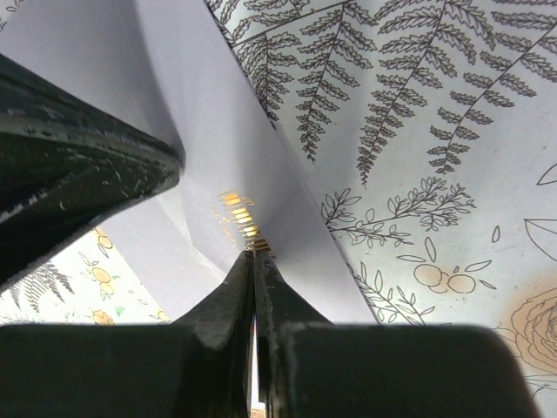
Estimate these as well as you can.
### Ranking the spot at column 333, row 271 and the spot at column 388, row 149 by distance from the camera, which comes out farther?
the spot at column 333, row 271

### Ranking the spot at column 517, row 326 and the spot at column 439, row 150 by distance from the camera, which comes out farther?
the spot at column 517, row 326

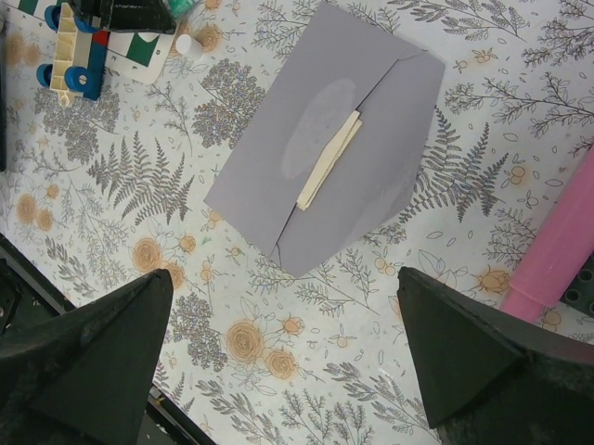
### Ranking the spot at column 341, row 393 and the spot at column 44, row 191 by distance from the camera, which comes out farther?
the spot at column 44, row 191

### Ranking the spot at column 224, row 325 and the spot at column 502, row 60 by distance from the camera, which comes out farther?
the spot at column 224, row 325

